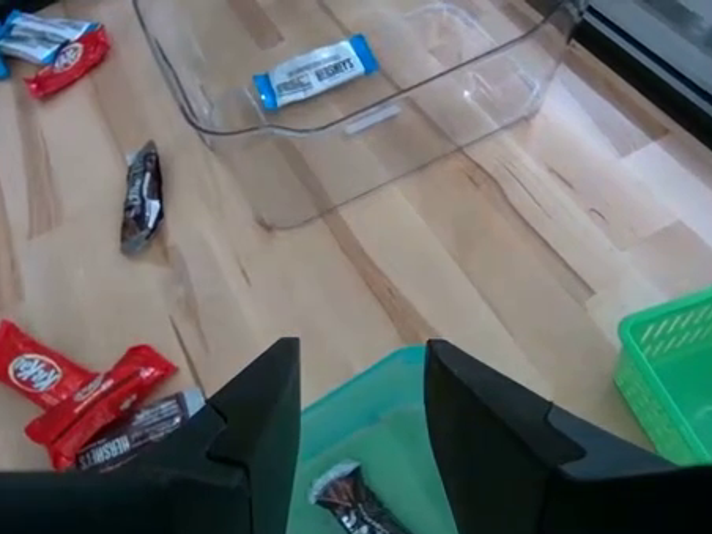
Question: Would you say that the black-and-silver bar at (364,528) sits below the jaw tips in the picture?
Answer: yes

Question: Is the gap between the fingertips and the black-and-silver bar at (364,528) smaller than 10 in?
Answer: yes

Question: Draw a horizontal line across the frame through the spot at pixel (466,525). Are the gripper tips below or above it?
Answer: above

